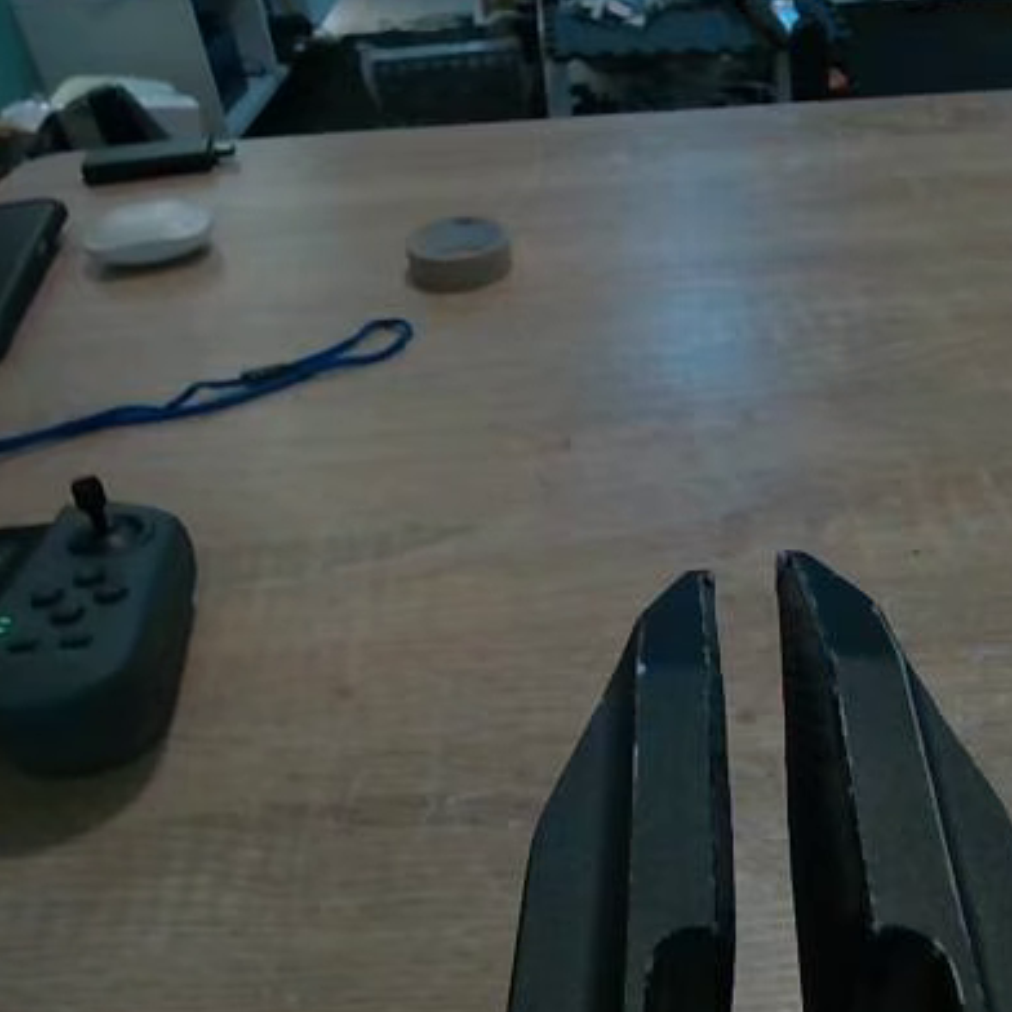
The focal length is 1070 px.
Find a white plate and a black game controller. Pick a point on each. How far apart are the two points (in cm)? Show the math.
White plate: pixel (151, 233), depth ≈ 53.5 cm
Black game controller: pixel (29, 641), depth ≈ 26.3 cm
Offset across the image ≈ 19.1 cm
Depth offset = 53.5 - 26.3 = 27.2 cm
Total distance = sqrt(offset across the image^2 + depth offset^2) = sqrt(19.1^2 + 27.2^2) = 33.2 cm
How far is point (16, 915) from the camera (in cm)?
24.4
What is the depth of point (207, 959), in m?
0.234
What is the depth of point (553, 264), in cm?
52.2
